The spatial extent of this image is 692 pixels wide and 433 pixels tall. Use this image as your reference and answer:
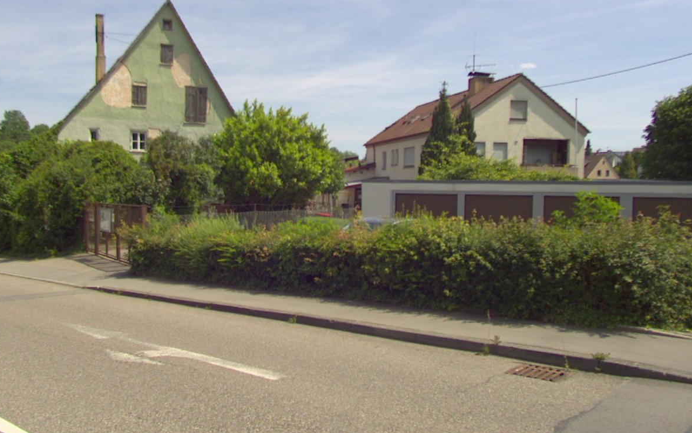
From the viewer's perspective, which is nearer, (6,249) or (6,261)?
(6,261)

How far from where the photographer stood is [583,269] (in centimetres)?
748

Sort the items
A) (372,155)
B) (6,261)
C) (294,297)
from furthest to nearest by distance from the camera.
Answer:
1. (372,155)
2. (6,261)
3. (294,297)

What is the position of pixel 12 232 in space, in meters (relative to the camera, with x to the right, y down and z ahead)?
(-12.98, 0.61, 21.55)

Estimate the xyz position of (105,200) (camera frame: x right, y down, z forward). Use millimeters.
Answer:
(-8355, -554, 19557)

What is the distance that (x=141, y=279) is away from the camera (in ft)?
41.8

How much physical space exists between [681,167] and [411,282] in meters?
22.5

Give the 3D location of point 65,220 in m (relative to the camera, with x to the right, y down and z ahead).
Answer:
(-9.67, 0.13, 19.24)

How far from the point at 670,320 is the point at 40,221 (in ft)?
66.2

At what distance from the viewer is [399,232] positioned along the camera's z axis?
927 centimetres

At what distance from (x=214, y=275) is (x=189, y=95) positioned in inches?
859

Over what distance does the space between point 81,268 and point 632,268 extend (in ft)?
45.4

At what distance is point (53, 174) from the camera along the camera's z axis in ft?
63.1

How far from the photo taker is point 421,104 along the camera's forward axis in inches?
2007

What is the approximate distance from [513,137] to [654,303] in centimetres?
3146

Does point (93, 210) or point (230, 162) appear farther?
point (230, 162)

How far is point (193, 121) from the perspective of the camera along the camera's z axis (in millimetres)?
31665

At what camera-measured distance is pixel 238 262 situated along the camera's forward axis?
37.6 ft

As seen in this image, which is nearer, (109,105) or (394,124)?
(109,105)

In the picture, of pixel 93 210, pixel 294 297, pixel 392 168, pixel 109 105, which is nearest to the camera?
pixel 294 297

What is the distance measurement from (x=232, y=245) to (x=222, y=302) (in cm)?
209

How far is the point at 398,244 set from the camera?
8835mm

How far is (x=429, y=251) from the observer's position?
8570mm
